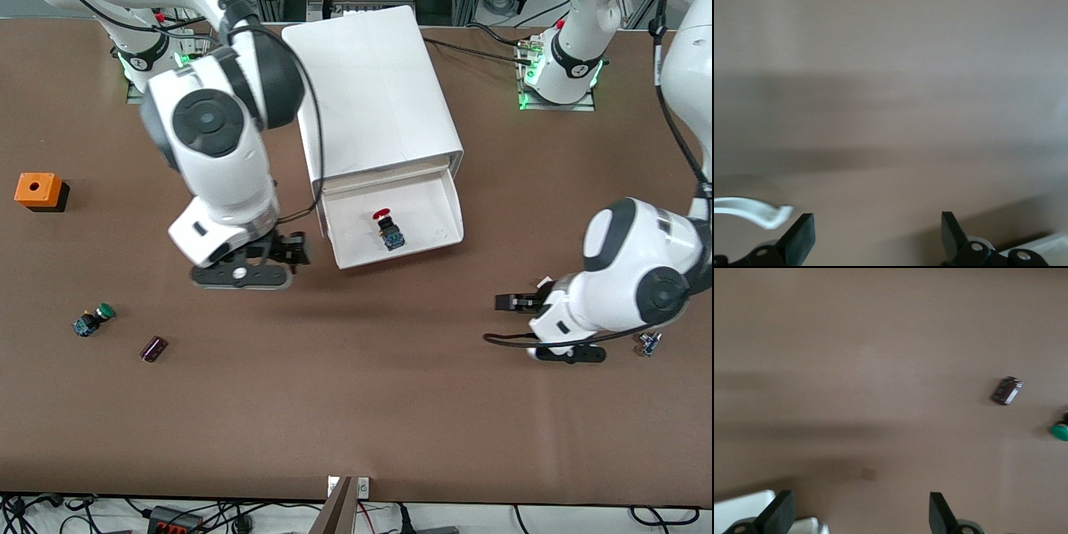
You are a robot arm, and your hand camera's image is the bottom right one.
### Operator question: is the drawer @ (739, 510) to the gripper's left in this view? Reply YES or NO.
YES.

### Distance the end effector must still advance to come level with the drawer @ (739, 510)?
137 mm.

